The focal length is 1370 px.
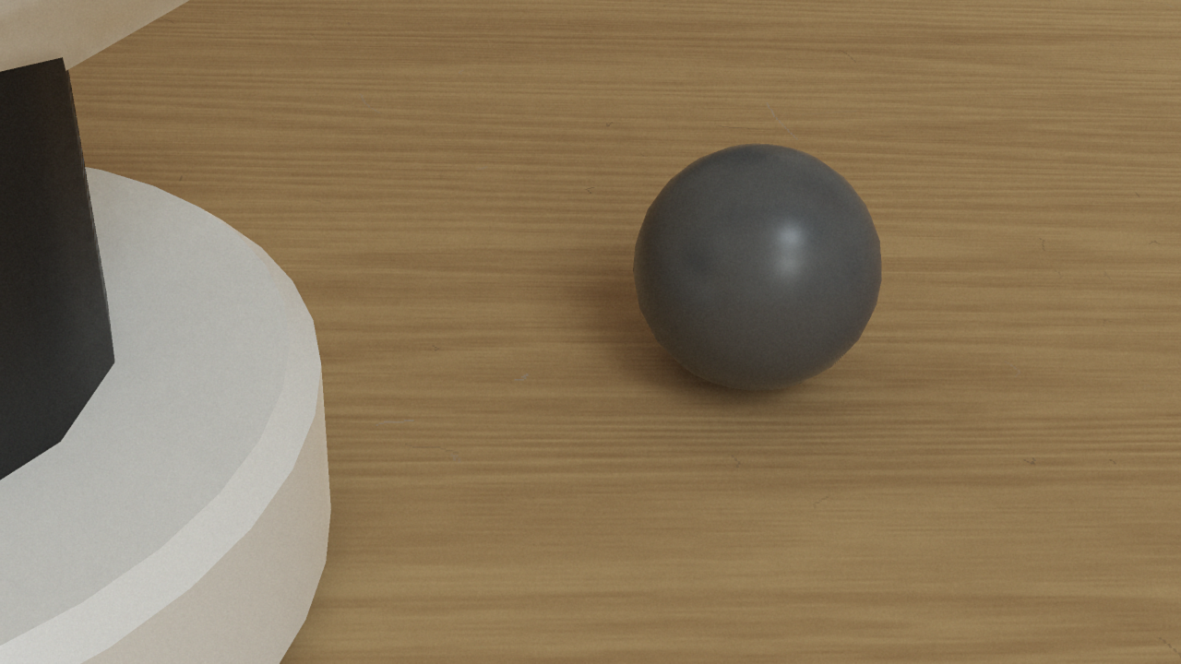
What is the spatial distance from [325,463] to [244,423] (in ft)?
0.083

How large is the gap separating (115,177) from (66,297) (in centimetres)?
6.3

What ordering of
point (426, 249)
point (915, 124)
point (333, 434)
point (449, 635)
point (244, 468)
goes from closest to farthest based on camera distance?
point (244, 468) < point (449, 635) < point (333, 434) < point (426, 249) < point (915, 124)

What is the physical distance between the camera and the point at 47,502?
0.526 ft

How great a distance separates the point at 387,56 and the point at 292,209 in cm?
8.3

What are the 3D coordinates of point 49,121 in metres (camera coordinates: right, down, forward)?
(-0.062, -0.024, 0.157)

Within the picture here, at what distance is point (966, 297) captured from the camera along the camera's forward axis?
0.275 metres

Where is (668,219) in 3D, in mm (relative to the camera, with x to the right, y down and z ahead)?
(13, -19, 227)

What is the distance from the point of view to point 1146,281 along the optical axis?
0.284m

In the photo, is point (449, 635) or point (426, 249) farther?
point (426, 249)

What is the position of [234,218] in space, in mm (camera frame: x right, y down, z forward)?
(-74, -24, 285)

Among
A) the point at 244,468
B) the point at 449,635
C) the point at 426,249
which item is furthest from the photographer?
the point at 426,249

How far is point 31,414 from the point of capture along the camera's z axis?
0.537 feet

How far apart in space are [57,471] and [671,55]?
238 mm

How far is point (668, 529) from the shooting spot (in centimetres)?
21.4

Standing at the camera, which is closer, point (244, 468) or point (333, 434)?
point (244, 468)

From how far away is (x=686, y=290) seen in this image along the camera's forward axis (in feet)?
0.730

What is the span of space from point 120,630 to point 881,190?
8.26 inches

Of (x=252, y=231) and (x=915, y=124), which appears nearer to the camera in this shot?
(x=252, y=231)

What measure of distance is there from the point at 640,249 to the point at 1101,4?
253 mm

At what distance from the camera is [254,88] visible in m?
0.336

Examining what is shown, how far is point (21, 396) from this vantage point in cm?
16.1

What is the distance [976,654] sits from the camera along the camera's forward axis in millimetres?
196
